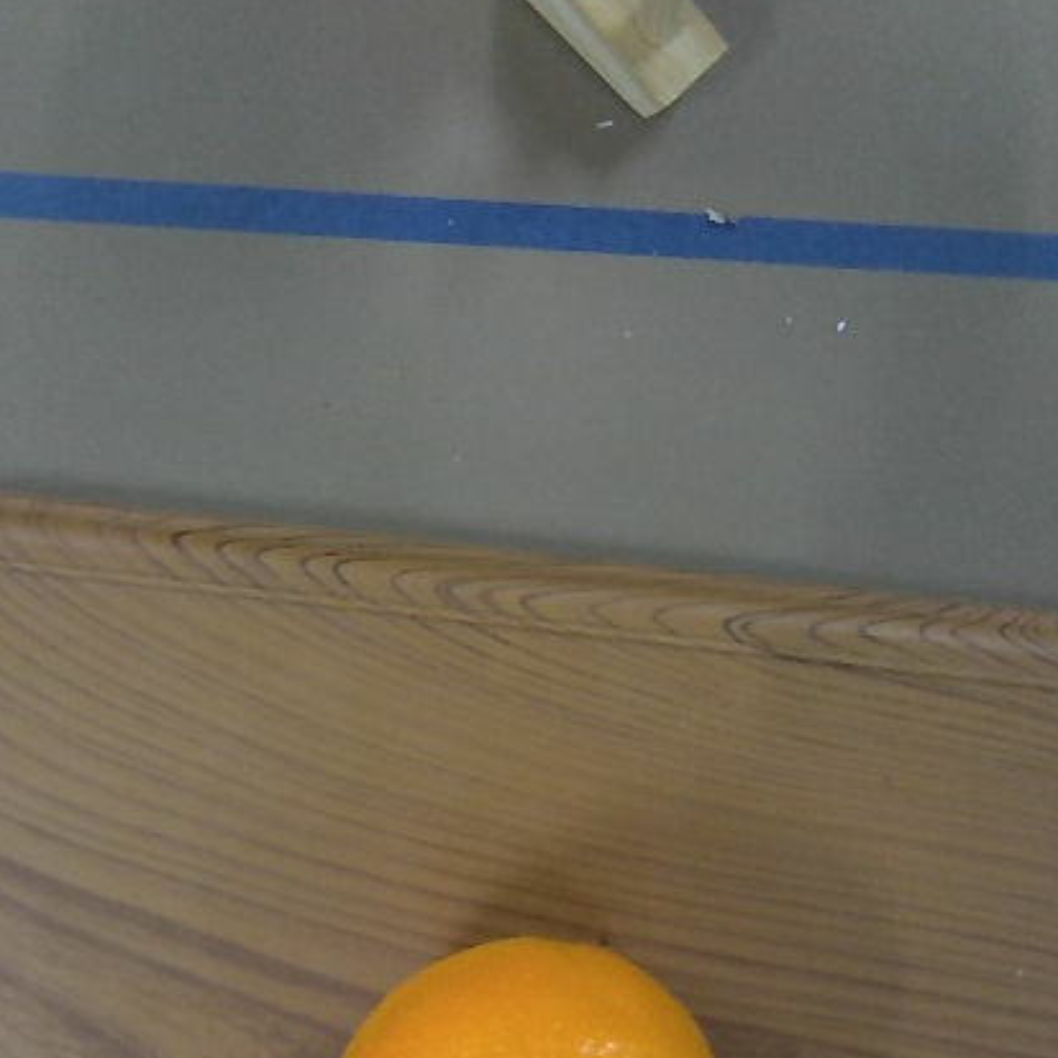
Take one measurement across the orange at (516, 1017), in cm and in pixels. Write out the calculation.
True size ≈ 5.6 cm
Edges: (370, 1017), (690, 1017)
Apparent size = 690 - 370 = 320 px
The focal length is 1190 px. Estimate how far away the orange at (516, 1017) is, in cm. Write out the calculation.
Depth = focal length · true size / apparent size = 1190 · 5.6 / 320 = 20.8 cm
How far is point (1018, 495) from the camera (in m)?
0.258
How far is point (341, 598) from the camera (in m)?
0.243
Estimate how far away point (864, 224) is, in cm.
26.0
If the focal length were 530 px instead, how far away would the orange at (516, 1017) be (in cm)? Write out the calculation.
Depth = focal length · true size / apparent size = 530 · 5.6 / 320 = 9.3 cm
